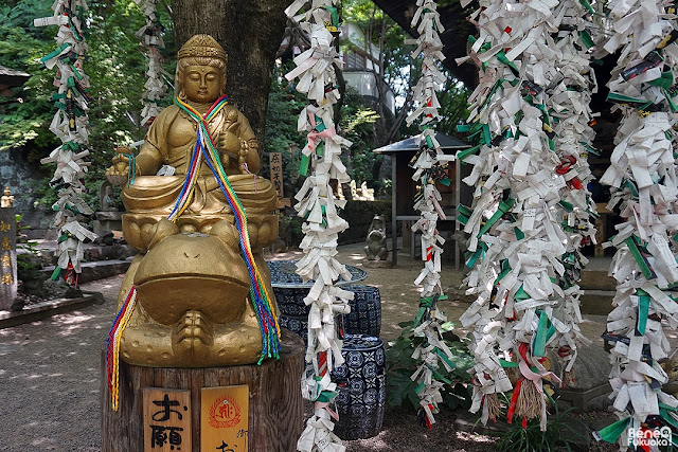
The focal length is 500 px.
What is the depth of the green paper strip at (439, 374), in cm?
303.7
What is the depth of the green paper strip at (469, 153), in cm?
232.0
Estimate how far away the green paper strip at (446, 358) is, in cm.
304.5
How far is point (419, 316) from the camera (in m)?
3.070
